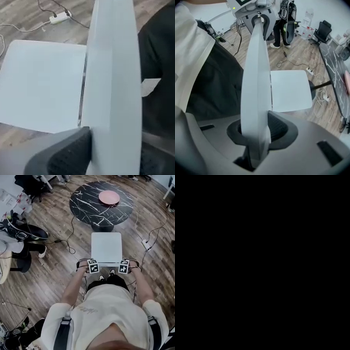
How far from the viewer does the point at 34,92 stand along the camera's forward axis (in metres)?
0.455

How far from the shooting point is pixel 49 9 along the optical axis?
111.2cm

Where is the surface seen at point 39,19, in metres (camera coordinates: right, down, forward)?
(-0.526, -0.706, 1.082)

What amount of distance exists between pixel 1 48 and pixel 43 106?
1016 mm

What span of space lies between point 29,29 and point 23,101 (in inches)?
37.28

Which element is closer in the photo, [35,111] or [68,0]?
[35,111]

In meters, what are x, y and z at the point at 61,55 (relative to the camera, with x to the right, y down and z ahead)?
(-0.118, -0.138, 0.499)

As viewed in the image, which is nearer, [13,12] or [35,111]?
[35,111]

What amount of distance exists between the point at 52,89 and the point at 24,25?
1042 mm

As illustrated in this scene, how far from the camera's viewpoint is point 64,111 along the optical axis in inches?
17.49

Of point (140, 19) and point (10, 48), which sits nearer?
point (10, 48)

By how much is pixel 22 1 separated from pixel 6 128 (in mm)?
1471

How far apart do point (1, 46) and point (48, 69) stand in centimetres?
96.5

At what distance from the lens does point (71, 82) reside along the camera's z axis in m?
0.472

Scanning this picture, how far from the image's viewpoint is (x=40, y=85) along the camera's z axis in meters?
0.465

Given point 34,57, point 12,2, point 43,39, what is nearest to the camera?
point 34,57

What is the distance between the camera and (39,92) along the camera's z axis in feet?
1.500

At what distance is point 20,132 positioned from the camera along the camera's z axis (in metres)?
0.846

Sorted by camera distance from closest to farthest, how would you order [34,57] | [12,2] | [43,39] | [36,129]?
[36,129] → [34,57] → [43,39] → [12,2]

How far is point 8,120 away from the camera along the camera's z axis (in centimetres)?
43.1

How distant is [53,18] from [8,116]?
101.2 centimetres

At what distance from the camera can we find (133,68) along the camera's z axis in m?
0.069

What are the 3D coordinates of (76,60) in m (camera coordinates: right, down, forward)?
(-0.048, -0.117, 0.497)
